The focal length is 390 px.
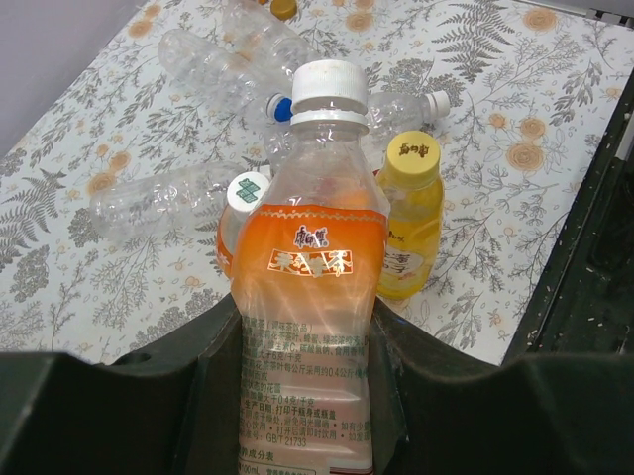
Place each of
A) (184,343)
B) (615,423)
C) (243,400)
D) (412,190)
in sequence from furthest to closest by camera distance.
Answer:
(412,190), (243,400), (184,343), (615,423)

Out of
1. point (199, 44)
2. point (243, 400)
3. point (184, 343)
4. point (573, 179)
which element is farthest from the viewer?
point (199, 44)

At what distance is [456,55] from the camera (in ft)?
1.665

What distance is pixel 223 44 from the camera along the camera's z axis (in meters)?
0.584

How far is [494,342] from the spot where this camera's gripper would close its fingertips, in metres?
0.298

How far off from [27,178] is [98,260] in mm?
192

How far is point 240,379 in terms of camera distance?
107 millimetres

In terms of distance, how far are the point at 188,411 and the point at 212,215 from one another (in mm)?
426

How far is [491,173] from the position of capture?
438 mm

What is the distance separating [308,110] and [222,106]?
43.2 centimetres

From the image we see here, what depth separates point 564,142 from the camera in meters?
0.439

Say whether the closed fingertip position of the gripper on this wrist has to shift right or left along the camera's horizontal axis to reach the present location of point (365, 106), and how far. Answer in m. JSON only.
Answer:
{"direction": "right", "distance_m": 0.023}

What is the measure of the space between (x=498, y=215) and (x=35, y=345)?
546 millimetres

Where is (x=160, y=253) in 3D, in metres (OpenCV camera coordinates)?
(-0.178, 0.015, 0.466)

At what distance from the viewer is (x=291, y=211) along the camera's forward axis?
0.380 feet

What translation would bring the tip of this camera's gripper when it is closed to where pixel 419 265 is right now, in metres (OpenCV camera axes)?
(0.089, 0.002, 0.159)

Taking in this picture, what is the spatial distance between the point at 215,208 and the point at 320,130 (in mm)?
352

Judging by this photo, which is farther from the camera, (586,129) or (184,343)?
(586,129)

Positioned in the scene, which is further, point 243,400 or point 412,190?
point 412,190

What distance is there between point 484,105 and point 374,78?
143mm

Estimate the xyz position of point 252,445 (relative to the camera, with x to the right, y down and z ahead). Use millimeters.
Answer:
(-15, 54, 102)

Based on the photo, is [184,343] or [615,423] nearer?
[615,423]

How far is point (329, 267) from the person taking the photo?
4.20 inches

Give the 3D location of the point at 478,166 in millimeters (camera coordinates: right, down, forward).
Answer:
(195, -85, 443)

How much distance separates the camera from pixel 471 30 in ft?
1.705

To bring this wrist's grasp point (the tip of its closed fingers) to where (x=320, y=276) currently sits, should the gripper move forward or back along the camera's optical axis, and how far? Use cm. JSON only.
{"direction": "back", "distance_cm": 4.3}

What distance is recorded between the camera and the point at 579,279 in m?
0.385
